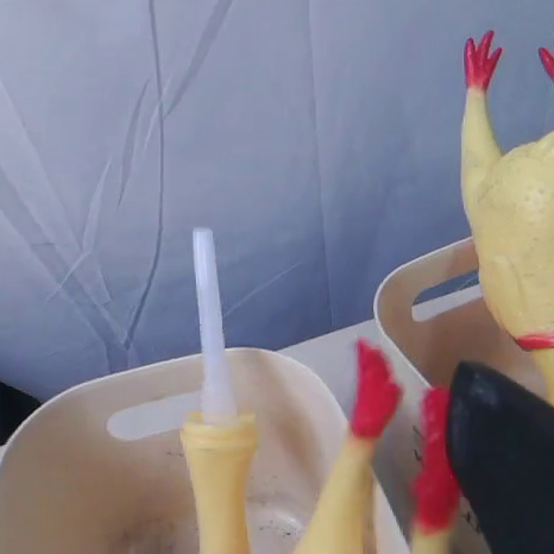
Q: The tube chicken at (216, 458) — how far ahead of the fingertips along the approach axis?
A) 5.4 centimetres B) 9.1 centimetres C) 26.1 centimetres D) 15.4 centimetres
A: D
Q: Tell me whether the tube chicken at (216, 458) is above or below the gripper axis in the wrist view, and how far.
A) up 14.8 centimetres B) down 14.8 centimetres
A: B
